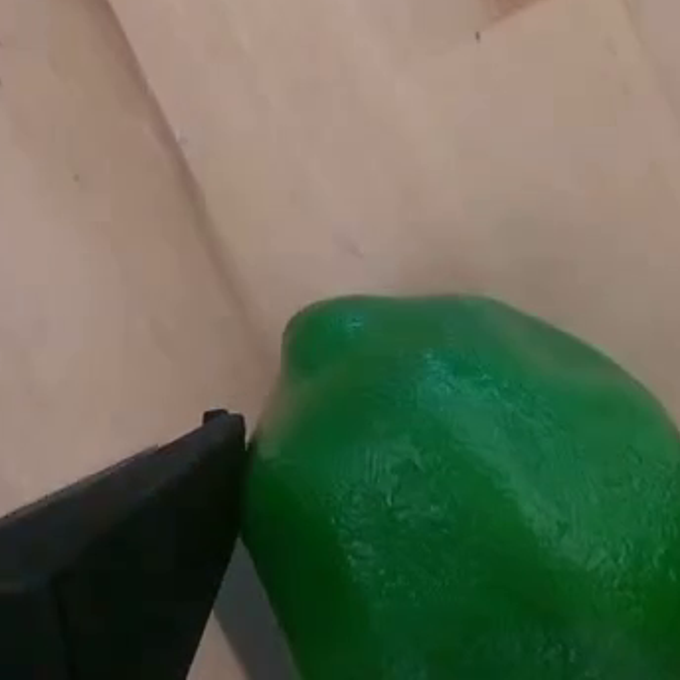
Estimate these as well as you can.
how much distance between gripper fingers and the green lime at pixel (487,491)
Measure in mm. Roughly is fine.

32

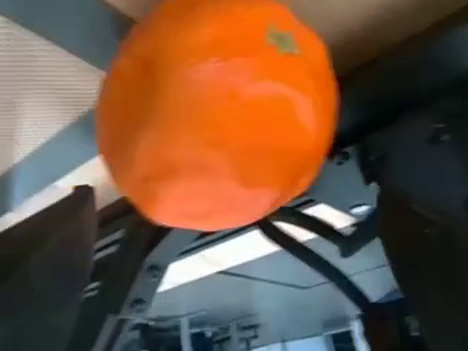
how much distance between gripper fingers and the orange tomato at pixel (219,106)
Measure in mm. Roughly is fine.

28

